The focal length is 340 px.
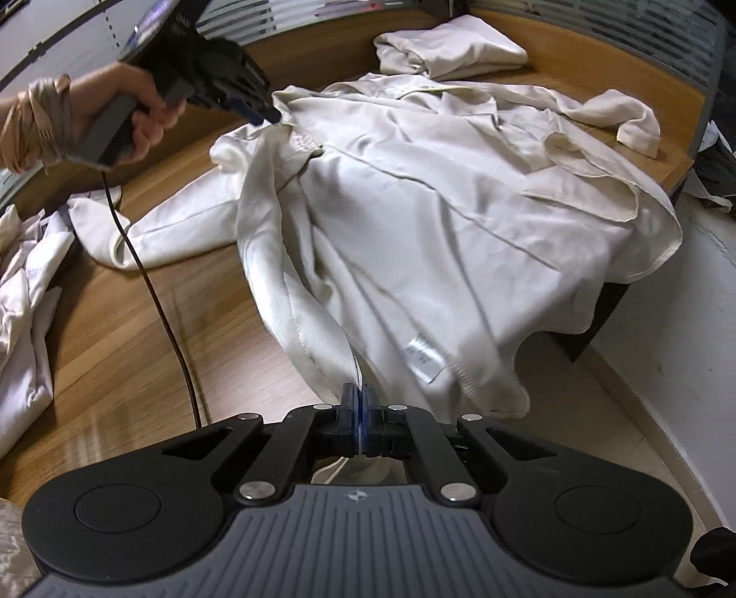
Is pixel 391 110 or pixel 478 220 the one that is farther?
pixel 391 110

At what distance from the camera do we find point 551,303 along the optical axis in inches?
9.36

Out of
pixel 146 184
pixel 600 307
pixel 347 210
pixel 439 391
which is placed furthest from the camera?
pixel 600 307

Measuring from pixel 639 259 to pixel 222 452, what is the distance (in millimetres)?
401

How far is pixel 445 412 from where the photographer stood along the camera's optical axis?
0.688 feet

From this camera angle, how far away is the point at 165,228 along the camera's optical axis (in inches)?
12.98

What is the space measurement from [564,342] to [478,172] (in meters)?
0.844

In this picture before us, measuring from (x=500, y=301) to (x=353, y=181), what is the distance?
0.620 feet

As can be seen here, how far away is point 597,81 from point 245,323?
0.690 m

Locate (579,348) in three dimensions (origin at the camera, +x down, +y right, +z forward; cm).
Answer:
(10.4, 62.5, 87.7)

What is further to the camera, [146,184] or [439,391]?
[146,184]

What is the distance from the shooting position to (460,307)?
226 millimetres

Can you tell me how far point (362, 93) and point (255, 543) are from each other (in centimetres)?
54.7

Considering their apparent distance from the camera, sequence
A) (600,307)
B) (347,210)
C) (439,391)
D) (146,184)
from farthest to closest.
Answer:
(600,307) > (146,184) > (347,210) > (439,391)

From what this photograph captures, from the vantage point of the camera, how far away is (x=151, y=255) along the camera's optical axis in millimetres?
312

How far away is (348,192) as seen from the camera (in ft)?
1.028

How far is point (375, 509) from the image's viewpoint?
0.171 ft

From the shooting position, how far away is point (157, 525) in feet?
0.134

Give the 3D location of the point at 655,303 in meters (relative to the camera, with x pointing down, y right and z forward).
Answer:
(-0.025, 0.665, 0.587)

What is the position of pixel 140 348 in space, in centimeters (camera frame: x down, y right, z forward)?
(3.1, -20.8, 25.8)

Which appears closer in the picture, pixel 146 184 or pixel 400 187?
pixel 400 187

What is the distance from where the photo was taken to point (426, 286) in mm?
238

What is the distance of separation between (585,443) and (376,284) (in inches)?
35.74
